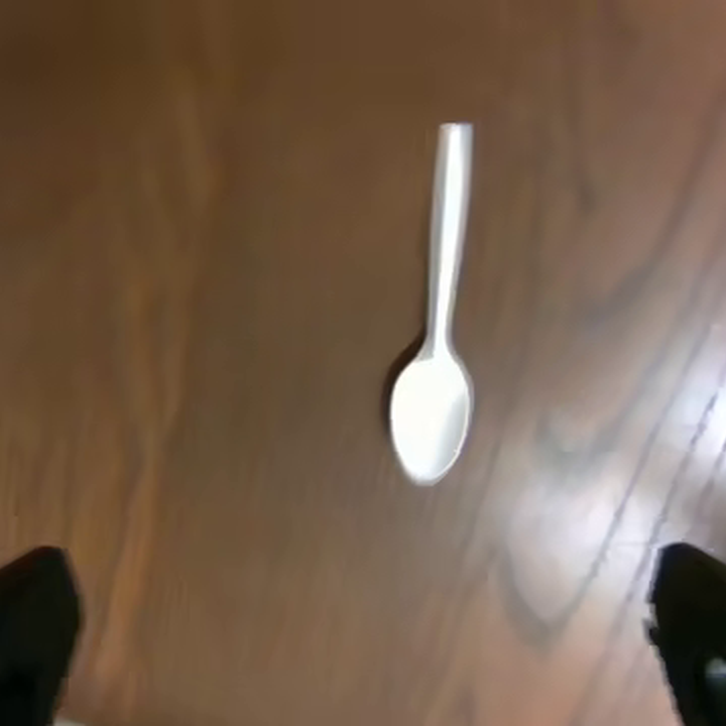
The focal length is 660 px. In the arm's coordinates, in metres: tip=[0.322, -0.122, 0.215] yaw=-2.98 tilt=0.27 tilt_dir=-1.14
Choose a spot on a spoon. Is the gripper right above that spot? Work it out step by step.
Spoon: at (432, 384)
Where the gripper would land: (390, 353)
Offset right in the image ≈ 0.021 m
Offset up in the image ≈ -0.015 m
Image right, in the arm's axes = (cos(yaw), sin(yaw)) = (cos(-2.98), sin(-2.98)) = (-0.987, -0.161)
Image up, in the arm's axes = (-sin(yaw), cos(yaw)) = (0.161, -0.987)
Move = offset right × image right + offset up × image up = 0.021 × (-0.987, -0.161) + (-0.015) × (0.161, -0.987) = (-0.023, 0.011) m
Target = tip + move = (0.322, -0.122) + (-0.023, 0.011) = (0.299, -0.111) m
Length of the move = √((-0.023)² + 0.011²) = 0.025 m
Lined up (within 0.02 m)? 0.025 ≥ 0.02, so no
